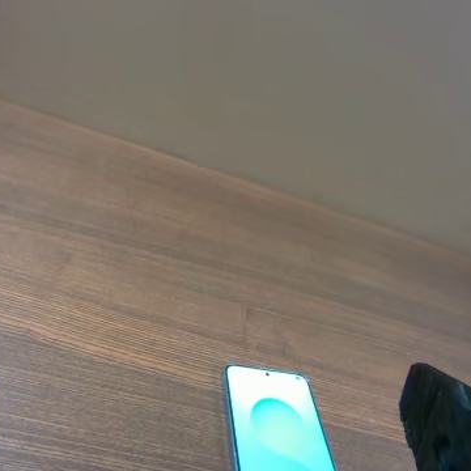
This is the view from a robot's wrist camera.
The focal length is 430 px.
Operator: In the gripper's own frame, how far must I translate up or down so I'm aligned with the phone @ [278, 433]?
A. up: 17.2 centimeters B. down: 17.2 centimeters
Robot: B.
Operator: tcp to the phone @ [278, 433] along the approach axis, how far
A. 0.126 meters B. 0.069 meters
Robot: A.
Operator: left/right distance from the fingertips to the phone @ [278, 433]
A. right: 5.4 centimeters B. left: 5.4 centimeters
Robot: A.
